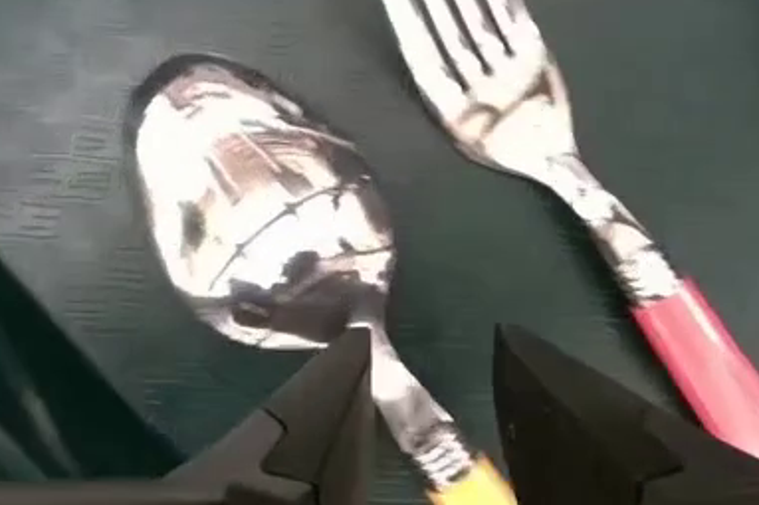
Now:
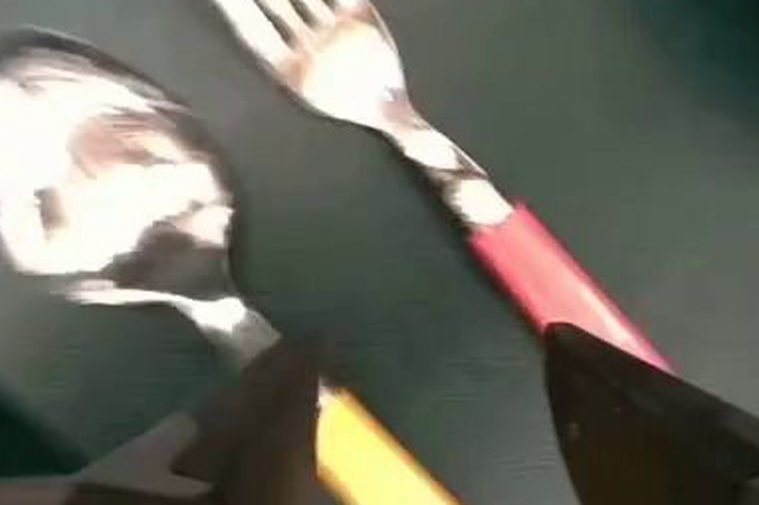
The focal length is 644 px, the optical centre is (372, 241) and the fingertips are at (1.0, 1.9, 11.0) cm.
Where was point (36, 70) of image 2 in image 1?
[204, 85]
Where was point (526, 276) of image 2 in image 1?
[689, 359]
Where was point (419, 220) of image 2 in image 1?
[580, 287]
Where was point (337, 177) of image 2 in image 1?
[497, 232]
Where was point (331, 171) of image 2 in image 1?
[491, 224]
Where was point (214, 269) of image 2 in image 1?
[370, 316]
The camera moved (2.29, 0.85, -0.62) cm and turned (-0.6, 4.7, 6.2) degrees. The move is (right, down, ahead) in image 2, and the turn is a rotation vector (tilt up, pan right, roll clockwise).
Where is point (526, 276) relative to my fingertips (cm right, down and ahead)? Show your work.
Match in image 1: (689, 359)
Lens distortion: small
Corrected for the turn = (689, 359) rotated by (0.6, -4.7, -6.2) degrees = (635, 317)
Parallax in x = 635 − 526 = 109 px
Pixels from centre = 635 − 372 = 263 px
Depth = (focal length × move right − pixels from centre × move ahead) / parallax = (644 × 2.29 − 263 × (-0.62)) / 109 = (1474.76 − (-163.06)) / 109 = 1637.82 / 109 = 15.0 cm
Right of the camera = (x − centre x) × depth / focal length = (526 − 372) × 15.0 / 644 = 3.6 cm
Down from the camera = (y − centre y) × depth / focal length = (276 − 241) × 15.0 / 644 = 0.8 cm
From the fingertips = (right, down, depth) − fingertips = (3.6, 0.8, 15.0) − (1.0, 1.9, 11.0) = (2.6, -1.1, 4.0) cm
Between the fingers? no
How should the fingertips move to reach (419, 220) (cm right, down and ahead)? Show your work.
Match in image 1: (580, 287)
Lens distortion: small
Corrected for the turn = (580, 287) rotated by (0.6, -4.7, -6.2) degrees = (526, 260)
Parallax in x = 526 − 419 = 107 px
Pixels from centre = 526 − 372 = 154 px
Depth = (focal length × move right − pixels from centre × move ahead) / parallax = (644 × 2.29 − 154 × (-0.62)) / 107 = (1474.76 − (-95.48)) / 107 = 1570.24 / 107 = 14.7 cm
Right of the camera = (x − centre x) × depth / focal length = (419 − 372) × 14.7 / 644 = 1.1 cm
Down from the camera = (y − centre y) × depth / focal length = (220 − 241) × 14.7 / 644 = -0.5 cm
From the fingertips = (right, down, depth) − fingertips = (1.1, -0.5, 14.7) − (1.0, 1.9, 11.0) = (0.1, -2.4, 3.7) cm
Between the fingers? no
